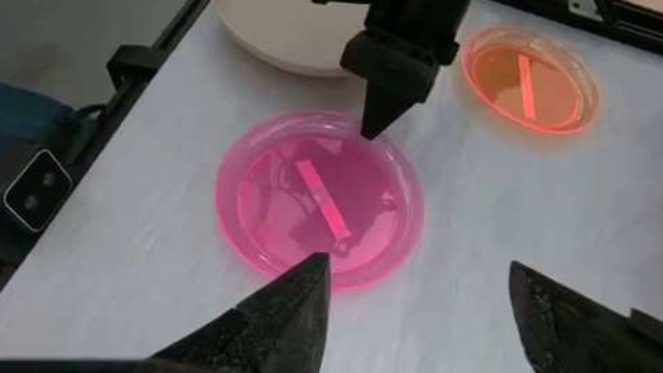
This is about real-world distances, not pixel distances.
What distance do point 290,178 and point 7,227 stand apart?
17.9 cm

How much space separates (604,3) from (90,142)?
0.577 metres

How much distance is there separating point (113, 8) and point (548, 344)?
182.4 cm

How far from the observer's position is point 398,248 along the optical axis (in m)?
0.328

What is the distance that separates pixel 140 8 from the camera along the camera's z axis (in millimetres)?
1620

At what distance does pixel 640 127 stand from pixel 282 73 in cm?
37.6

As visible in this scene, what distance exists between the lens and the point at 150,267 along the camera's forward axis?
298 mm

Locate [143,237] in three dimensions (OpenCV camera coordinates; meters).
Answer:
(-0.124, 0.034, 0.309)

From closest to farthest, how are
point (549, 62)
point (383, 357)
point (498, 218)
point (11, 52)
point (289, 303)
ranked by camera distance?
point (289, 303), point (383, 357), point (498, 218), point (549, 62), point (11, 52)

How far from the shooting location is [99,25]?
1550 millimetres

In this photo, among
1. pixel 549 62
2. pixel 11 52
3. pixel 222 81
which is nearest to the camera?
pixel 222 81

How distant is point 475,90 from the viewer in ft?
1.428

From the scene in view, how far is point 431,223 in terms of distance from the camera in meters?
0.347

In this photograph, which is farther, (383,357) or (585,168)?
(585,168)

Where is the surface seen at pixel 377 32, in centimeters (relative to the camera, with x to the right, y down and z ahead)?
(3.0, -9.7, 28.2)

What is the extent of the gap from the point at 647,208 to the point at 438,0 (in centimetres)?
28.8

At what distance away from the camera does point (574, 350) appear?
0.073m

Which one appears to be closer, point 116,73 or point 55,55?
point 116,73

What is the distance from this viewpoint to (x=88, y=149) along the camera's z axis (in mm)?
339

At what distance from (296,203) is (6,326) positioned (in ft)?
0.610

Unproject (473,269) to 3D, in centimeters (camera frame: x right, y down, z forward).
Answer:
(10.9, 6.3, 33.0)

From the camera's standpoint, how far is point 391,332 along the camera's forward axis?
11.65 inches

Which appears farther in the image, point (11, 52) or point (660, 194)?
point (11, 52)
